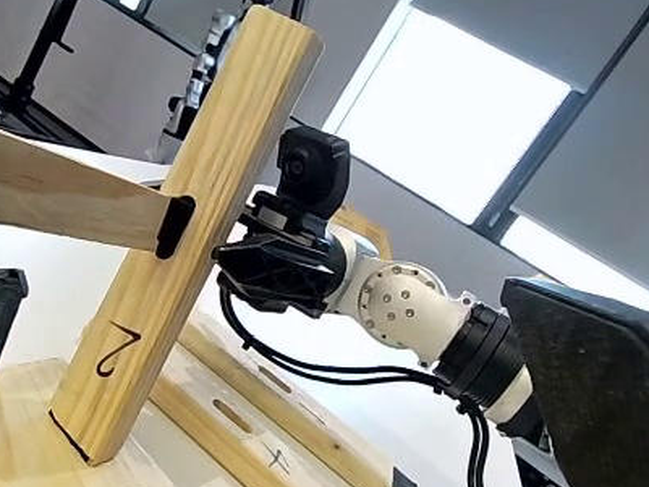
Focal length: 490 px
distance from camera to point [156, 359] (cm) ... 23
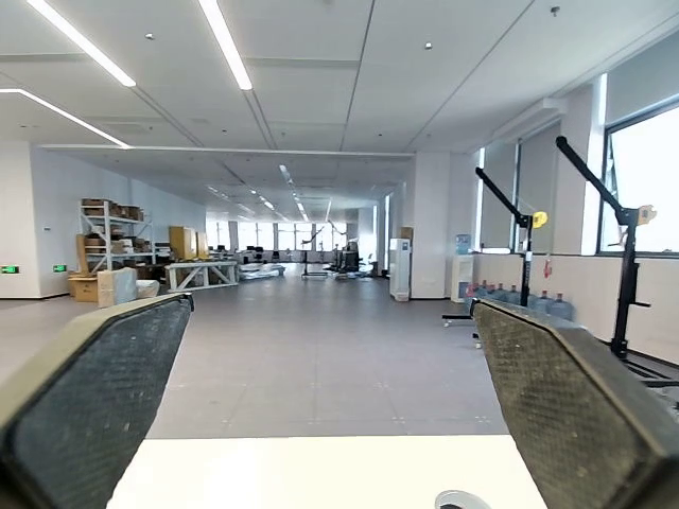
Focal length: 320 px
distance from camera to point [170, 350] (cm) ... 9
